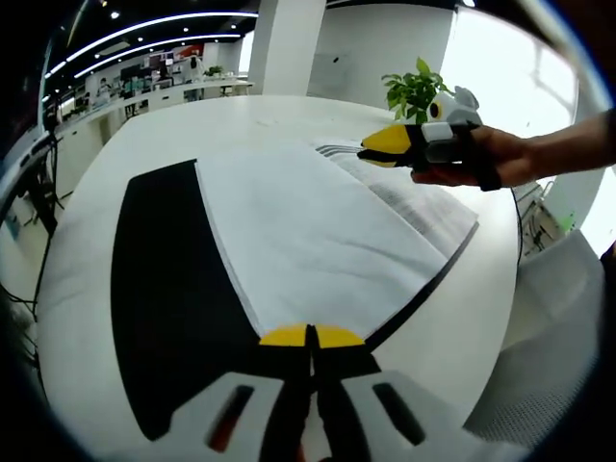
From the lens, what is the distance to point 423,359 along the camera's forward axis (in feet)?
0.369

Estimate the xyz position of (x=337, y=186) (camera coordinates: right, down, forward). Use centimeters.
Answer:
(3.3, -5.6, 24.5)

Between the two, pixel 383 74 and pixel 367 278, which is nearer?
pixel 367 278

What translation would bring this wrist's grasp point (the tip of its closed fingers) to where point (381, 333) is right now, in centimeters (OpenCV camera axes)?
(4.8, 1.5, 1.1)

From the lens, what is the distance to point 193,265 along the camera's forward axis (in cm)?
14.0

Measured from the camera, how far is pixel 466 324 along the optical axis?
0.444 ft

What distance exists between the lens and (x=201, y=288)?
0.421 ft

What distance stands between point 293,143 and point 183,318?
308 millimetres

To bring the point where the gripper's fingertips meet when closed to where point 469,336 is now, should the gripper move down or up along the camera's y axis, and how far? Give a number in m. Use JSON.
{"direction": "down", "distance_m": 0.039}

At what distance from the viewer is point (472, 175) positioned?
0.174 metres

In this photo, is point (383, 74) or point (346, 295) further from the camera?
point (383, 74)

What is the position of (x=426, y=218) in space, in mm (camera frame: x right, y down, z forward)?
(148, -16, 227)

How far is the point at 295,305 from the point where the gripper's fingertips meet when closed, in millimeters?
23

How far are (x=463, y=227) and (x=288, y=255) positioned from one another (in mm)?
247

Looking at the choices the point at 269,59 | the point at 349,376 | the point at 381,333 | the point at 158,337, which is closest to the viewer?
the point at 349,376

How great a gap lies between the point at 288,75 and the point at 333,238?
2995mm

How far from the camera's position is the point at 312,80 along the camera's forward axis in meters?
2.897

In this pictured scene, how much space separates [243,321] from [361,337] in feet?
0.260

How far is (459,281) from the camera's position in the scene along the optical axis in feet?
0.570

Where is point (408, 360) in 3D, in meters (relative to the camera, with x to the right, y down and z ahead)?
(0.071, 0.093, 0.112)

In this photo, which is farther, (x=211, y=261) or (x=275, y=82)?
(x=275, y=82)

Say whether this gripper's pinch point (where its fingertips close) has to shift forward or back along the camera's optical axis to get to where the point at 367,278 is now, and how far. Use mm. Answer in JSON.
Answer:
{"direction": "forward", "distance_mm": 39}

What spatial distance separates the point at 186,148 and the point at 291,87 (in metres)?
2.837

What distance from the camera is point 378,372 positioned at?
0.197ft

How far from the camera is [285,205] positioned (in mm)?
206

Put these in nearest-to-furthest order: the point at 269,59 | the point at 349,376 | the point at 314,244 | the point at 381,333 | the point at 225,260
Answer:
the point at 349,376
the point at 381,333
the point at 225,260
the point at 314,244
the point at 269,59

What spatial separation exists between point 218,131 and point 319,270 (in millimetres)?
384
